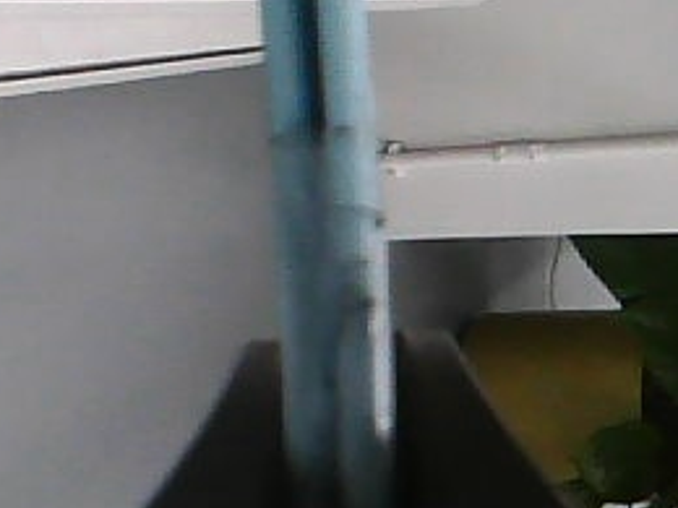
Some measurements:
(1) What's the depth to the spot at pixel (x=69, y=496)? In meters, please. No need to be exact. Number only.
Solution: 1.4
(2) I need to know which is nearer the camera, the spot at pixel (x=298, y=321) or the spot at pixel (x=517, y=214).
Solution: spot at pixel (x=298, y=321)
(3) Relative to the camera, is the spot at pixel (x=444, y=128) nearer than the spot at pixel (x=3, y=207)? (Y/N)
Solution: N
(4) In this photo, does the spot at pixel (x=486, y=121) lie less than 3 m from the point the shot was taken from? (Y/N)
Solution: Y
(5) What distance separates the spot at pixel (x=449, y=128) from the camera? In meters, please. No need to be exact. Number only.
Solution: 1.6
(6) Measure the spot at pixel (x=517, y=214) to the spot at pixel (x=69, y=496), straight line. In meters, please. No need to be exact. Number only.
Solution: 0.6
